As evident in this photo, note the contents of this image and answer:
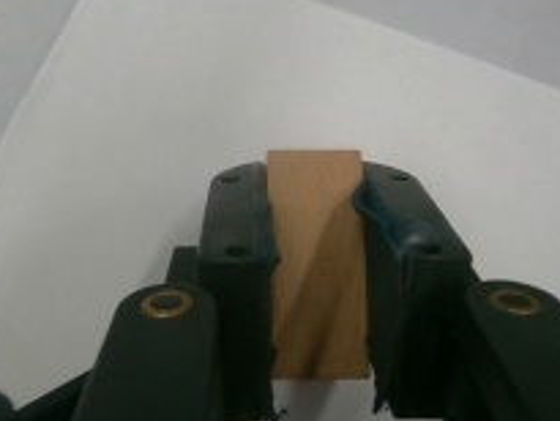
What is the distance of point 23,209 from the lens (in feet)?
0.362

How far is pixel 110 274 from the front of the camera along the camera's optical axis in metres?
0.108

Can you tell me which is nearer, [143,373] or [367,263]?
[143,373]

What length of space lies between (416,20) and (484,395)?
8.3cm

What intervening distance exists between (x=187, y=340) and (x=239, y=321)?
13 millimetres

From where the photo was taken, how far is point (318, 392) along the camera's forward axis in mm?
101

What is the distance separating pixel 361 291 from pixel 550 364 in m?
0.037

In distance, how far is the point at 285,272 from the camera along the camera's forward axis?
0.097m

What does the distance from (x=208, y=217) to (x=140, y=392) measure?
0.034m

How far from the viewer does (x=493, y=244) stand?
0.115 meters

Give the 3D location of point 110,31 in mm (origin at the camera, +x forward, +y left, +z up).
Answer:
(121, 34, 36)

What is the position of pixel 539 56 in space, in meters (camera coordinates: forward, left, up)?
(0.126, -0.054, 0.032)

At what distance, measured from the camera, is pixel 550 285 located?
4.47 inches

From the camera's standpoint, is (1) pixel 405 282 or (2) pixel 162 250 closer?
(1) pixel 405 282

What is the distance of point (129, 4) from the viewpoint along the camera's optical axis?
12.2 centimetres

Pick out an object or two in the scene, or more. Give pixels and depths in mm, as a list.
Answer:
- small wooden block (318, 261): 98 mm

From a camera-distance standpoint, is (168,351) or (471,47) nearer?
(168,351)

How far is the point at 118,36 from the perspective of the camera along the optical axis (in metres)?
0.120
